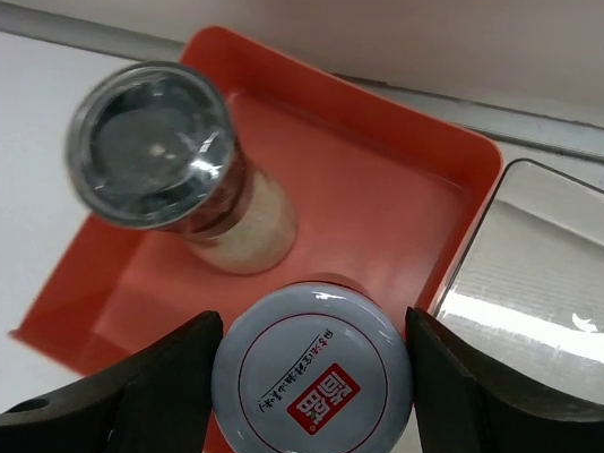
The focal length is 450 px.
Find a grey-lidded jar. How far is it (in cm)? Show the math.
Location: (158, 161)
Edges: (112, 222), (237, 140)
Span in the image = sqrt((237 - 112)^2 + (222 - 140)^2) = 149 px
Physical span ≈ 5.1 cm
Depth = focal length * physical span / span in the image = 450 * 5.1 / 149 = 15.4 cm
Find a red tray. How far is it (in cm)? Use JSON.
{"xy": [387, 184], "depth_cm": 27.8}
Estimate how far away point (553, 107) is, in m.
0.268
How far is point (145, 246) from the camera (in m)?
0.285
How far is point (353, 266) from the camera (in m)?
0.272
